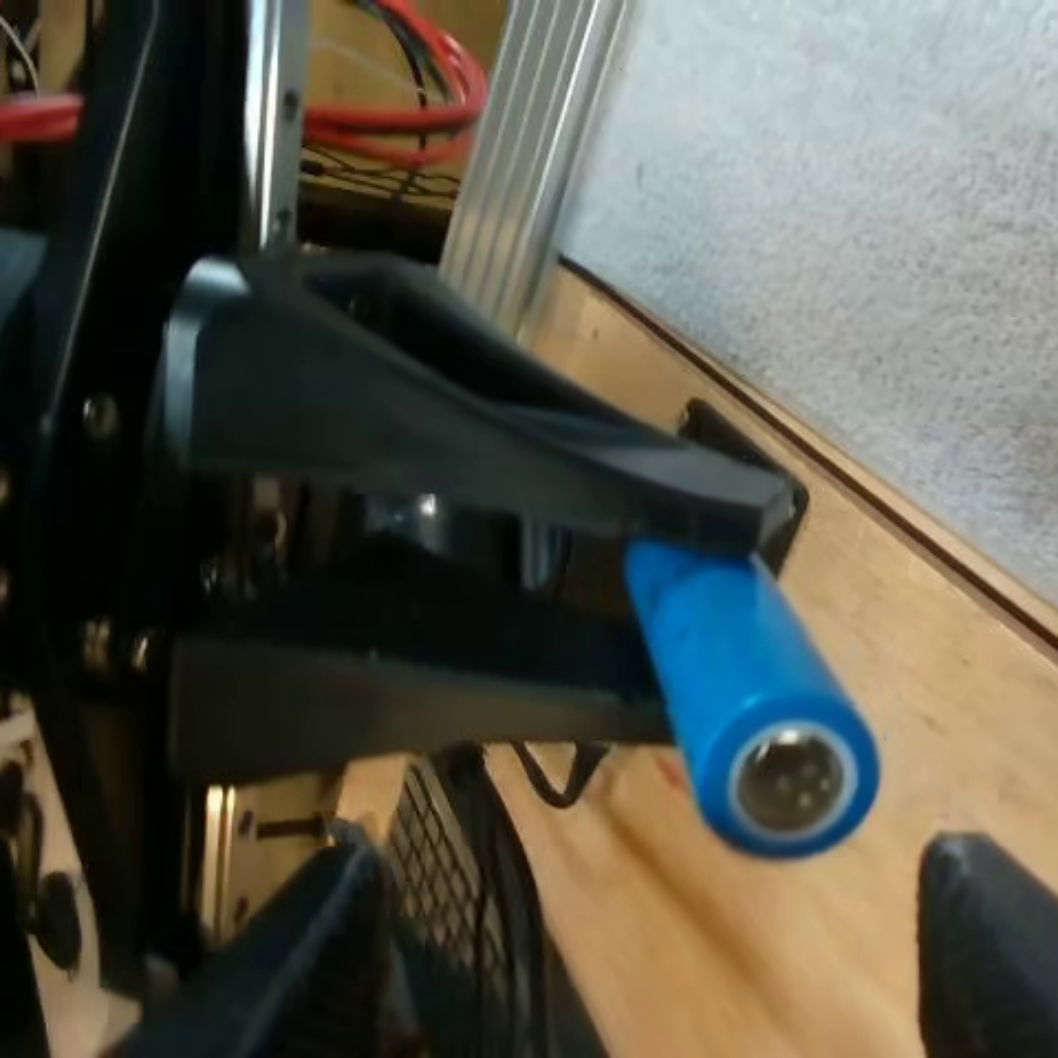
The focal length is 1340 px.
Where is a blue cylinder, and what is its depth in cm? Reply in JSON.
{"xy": [774, 739], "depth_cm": 12.9}
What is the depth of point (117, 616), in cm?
18.7
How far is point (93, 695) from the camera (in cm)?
19.3
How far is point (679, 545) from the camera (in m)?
0.167
